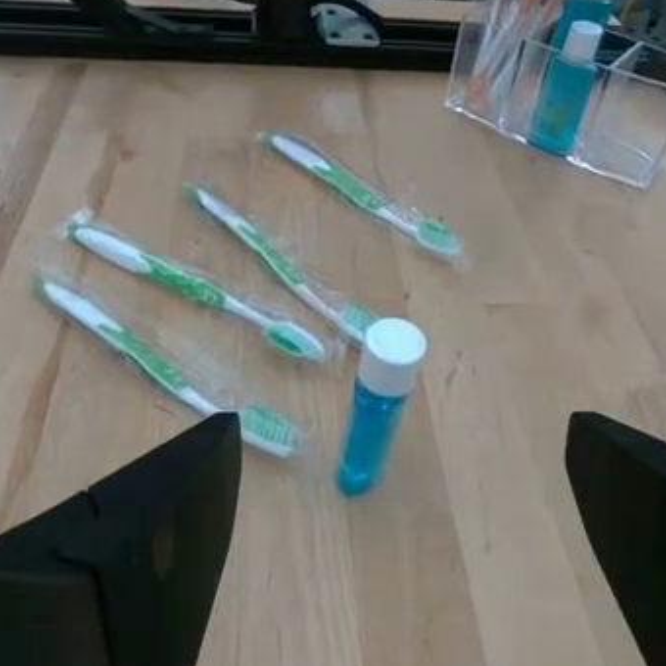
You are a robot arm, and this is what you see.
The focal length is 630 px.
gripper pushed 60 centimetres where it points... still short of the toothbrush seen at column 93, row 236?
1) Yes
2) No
2
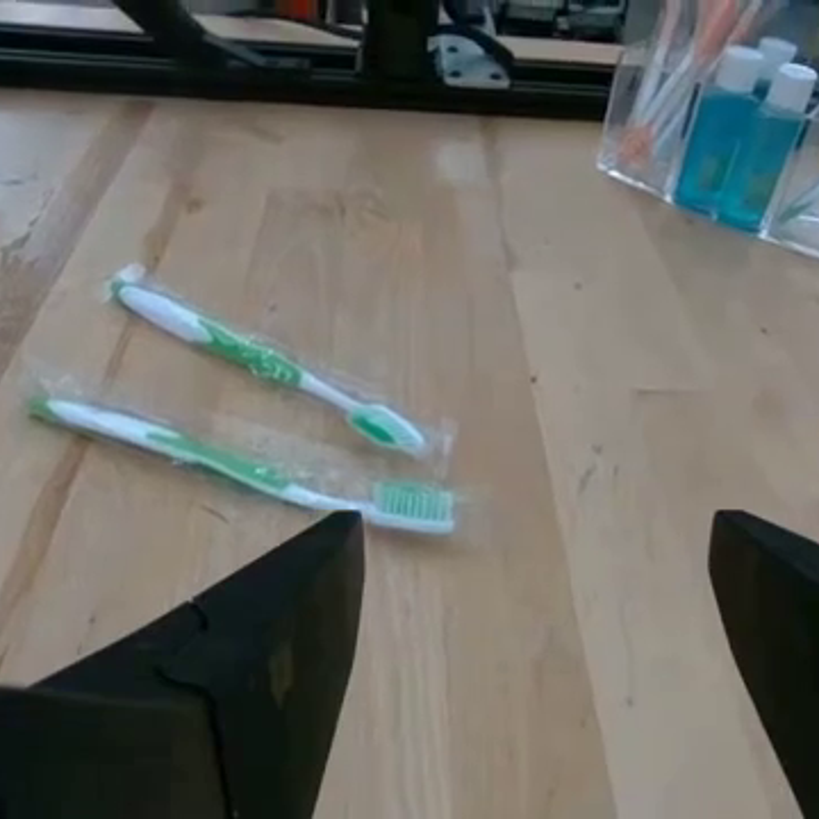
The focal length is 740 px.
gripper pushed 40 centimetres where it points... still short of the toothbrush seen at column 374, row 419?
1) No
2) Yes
1
